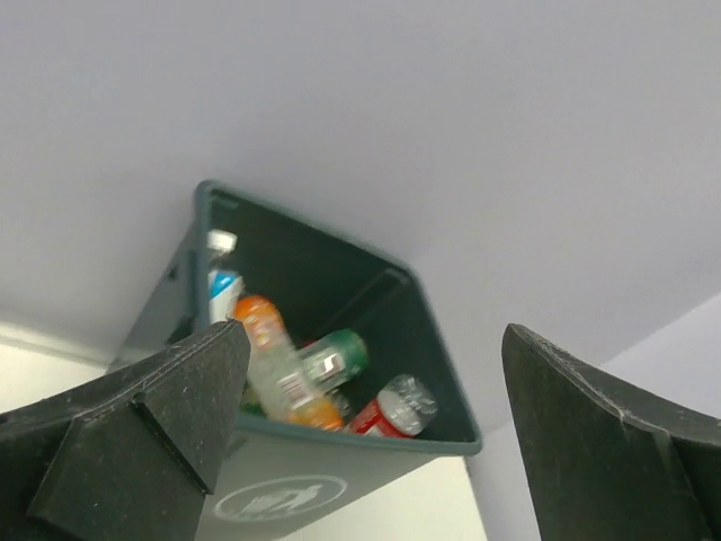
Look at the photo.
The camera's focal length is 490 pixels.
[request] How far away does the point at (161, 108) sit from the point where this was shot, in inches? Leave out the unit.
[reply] 18.5
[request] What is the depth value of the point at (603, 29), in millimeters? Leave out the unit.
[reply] 473
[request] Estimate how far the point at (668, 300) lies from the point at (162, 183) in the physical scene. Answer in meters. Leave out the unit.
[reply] 0.814
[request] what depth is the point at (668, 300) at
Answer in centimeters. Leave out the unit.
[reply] 81.9
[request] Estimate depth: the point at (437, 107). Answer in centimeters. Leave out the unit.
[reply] 51.1
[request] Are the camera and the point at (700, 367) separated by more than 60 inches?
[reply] No.
